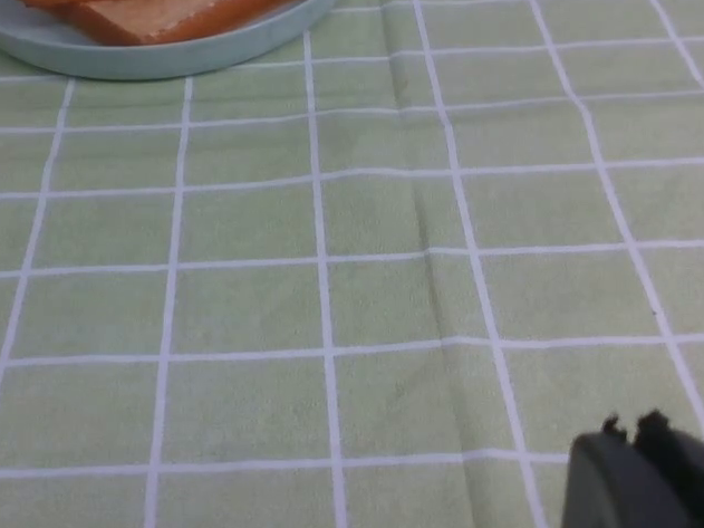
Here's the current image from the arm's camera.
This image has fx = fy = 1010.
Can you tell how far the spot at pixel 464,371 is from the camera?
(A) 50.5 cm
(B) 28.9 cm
B
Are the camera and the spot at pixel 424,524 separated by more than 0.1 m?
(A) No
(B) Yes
B
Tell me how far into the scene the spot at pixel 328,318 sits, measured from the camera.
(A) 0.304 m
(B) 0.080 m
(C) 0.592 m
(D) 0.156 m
A
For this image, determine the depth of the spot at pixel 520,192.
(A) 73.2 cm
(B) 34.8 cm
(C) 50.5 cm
B
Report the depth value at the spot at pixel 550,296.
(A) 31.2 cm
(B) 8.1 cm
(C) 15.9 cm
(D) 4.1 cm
A
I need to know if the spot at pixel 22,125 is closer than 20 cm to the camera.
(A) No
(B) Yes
A
